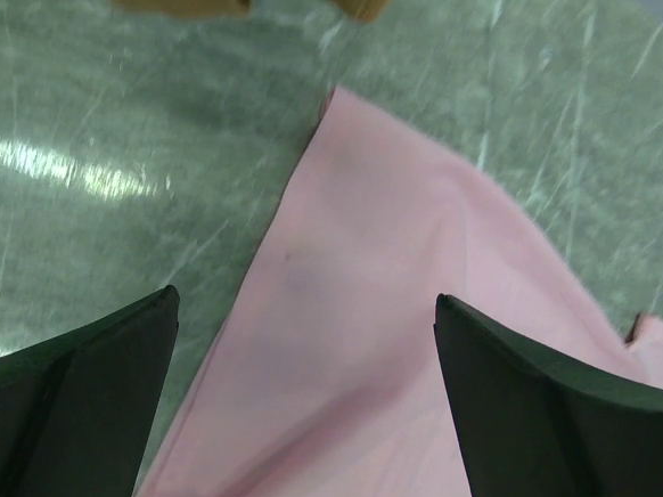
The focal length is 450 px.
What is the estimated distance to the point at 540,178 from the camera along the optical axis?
14.36 inches

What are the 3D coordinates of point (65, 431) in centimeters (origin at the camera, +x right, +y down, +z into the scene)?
(-5.1, 3.5, 8.4)

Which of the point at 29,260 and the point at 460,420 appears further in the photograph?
the point at 29,260

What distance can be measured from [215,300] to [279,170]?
8.8cm

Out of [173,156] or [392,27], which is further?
[392,27]

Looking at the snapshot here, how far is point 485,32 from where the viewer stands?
33.2 centimetres

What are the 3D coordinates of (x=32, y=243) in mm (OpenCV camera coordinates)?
(-155, -3, 225)

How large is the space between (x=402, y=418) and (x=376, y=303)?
3.56 inches

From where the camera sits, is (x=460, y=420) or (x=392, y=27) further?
(x=392, y=27)

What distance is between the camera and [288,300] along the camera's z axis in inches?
11.21

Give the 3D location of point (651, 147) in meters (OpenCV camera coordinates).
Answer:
(0.300, -0.095, 0.419)

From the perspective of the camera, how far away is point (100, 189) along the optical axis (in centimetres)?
23.6

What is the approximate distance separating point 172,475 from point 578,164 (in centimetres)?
38.8

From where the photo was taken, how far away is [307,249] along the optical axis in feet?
0.94

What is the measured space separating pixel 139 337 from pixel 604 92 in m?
0.43

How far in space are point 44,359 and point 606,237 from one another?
0.44 m

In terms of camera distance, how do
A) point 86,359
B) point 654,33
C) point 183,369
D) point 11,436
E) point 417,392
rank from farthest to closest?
1. point 654,33
2. point 417,392
3. point 183,369
4. point 86,359
5. point 11,436

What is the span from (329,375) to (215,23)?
0.23 metres

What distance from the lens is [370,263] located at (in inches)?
12.09

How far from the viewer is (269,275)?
278 mm

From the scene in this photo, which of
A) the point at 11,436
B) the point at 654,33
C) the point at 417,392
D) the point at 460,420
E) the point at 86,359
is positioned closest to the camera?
the point at 11,436

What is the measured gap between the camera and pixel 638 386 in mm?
77

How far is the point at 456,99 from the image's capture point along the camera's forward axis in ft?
1.07
